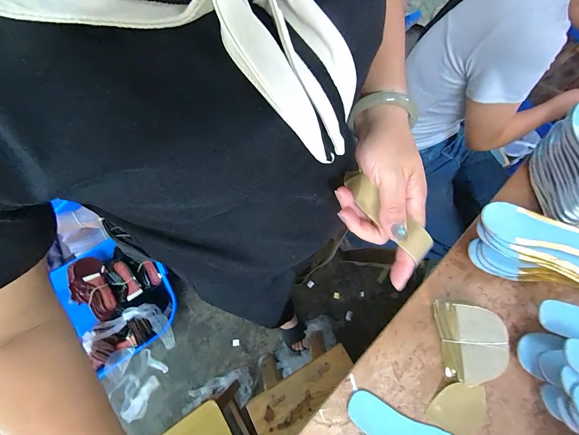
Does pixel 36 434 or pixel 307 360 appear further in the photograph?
pixel 307 360

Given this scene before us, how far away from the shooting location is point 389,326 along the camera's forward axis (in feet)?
1.837

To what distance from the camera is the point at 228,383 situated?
1.122 meters

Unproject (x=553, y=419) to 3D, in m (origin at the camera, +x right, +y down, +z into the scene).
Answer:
(0.516, 0.395, 0.510)

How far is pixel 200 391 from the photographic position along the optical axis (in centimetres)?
113.1

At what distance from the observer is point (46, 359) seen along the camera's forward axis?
0.262 meters

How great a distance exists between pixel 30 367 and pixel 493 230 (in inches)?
29.22

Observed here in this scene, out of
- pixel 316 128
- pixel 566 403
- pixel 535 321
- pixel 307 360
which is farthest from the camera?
pixel 307 360

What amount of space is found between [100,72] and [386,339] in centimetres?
60.9

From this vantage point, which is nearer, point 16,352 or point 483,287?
point 16,352

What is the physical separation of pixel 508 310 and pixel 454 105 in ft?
1.515

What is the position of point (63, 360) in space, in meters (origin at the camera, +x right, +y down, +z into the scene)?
(-0.236, 0.149, 0.273)

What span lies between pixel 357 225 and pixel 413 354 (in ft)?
1.467

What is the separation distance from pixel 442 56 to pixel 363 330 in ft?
3.504

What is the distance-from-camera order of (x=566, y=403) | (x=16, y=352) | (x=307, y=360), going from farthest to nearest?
(x=307, y=360) > (x=566, y=403) > (x=16, y=352)

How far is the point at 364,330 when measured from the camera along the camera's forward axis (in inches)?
46.84

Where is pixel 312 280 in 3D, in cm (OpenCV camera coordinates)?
(11.7, 31.3, 129.9)

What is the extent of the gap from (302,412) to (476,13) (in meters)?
1.018

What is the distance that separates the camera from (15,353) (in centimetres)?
24.3

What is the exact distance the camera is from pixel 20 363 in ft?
0.806

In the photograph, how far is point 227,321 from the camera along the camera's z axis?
4.101ft

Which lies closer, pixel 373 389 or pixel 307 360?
pixel 373 389

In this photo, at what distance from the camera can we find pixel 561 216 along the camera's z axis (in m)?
0.570
